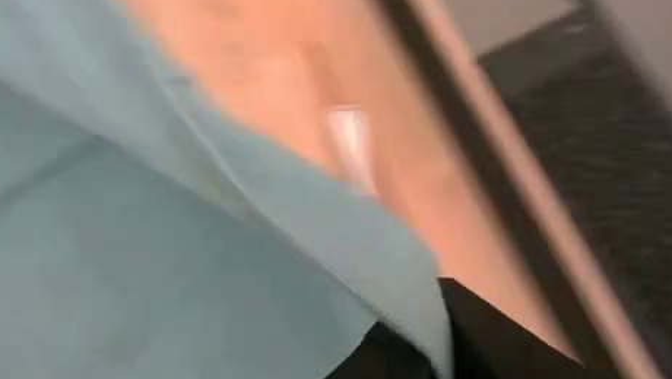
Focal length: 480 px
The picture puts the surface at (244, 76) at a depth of 33.1 cm.
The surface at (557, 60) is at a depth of 59.5 cm.
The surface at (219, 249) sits 29.0 cm from the camera.
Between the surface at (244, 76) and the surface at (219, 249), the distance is 11.9 cm.
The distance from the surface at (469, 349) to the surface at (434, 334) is 0.7 cm.
